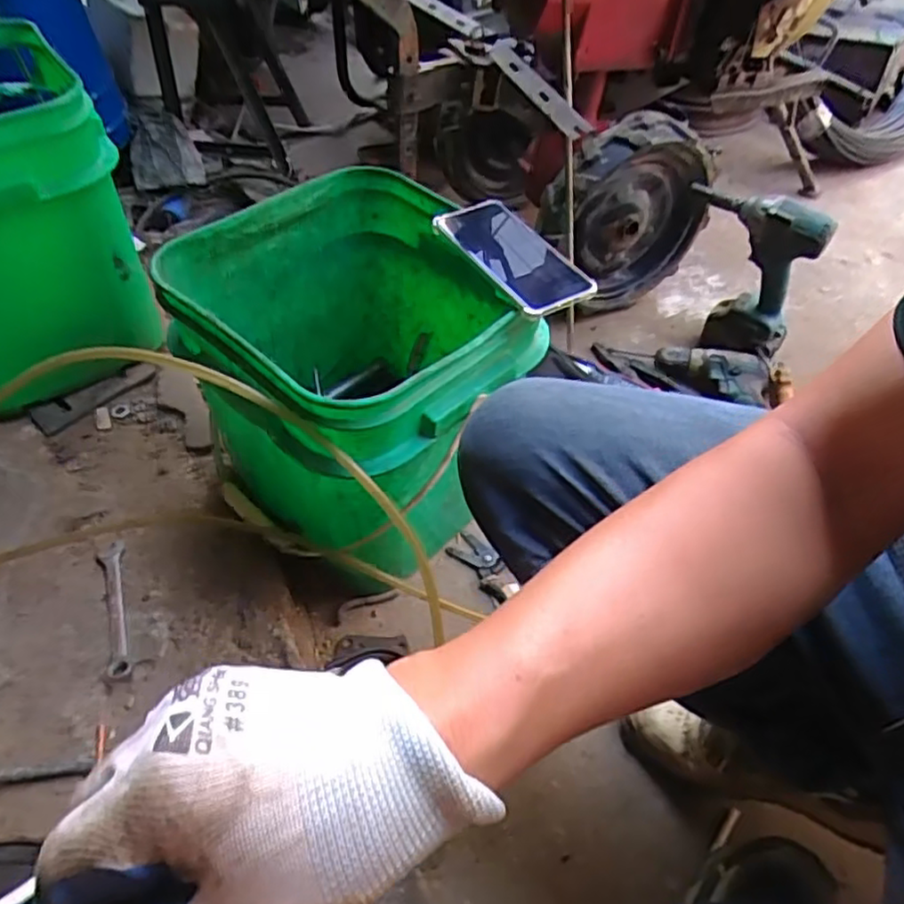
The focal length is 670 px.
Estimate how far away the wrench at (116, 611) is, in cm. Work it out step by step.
Opposite edges: (110, 546), (118, 680)
Physical size across the line of sight ≈ 14.0 cm
Apparent size = √((118 - 110)² + (680 - 546)²) = 134 px
Distance from the camera = focal length × physical size / apparent size = 670 × 14.0 / 134 = 70.0 cm
